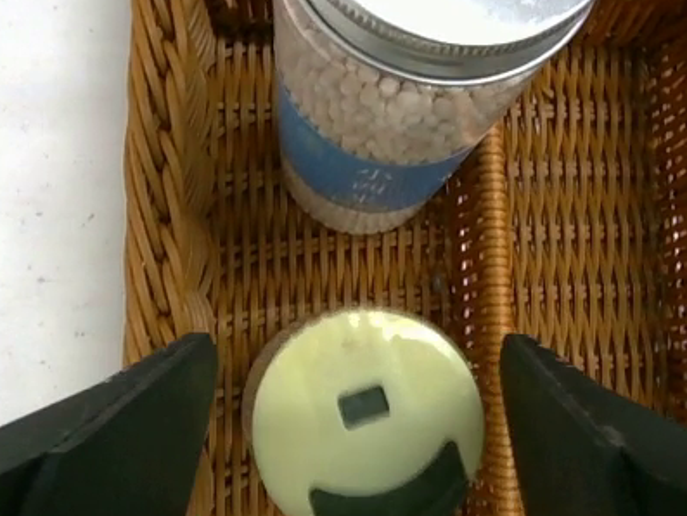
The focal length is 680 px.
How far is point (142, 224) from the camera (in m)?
0.187
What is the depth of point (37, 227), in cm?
24.2
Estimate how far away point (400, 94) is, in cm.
12.2
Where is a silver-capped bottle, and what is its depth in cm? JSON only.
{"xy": [390, 73], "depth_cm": 11.4}
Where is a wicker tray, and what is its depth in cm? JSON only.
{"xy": [173, 163], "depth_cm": 19.1}
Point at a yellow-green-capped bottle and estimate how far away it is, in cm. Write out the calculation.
Position in the image: (365, 449)
Edges: (255, 459), (479, 395)
Span in the image = √((479 - 255)² + (459 - 395)²) = 233 px
True span ≈ 4.6 cm
Depth = focal length × true span / span in the image = 680 × 4.6 / 233 = 13.4 cm
